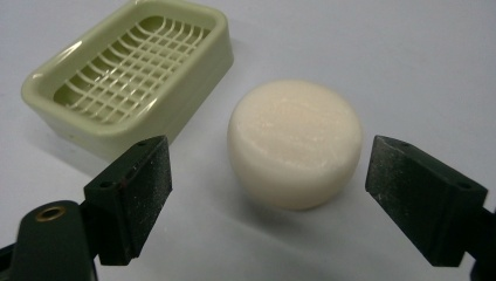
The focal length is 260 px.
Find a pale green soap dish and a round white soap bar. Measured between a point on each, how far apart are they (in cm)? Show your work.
Pale green soap dish: at (117, 91), depth ≈ 16.1 cm
Round white soap bar: at (295, 131), depth ≈ 11.7 cm
Gap in the image plane ≈ 10.8 cm
Depth gap = 16.1 - 11.7 = 4.4 cm
Distance = √(gap in the image plane² + depth gap²) = √(10.8² + 4.4²) = 11.7 cm
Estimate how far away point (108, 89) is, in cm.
16.3
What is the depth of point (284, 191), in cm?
11.1
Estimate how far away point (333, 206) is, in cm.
13.5
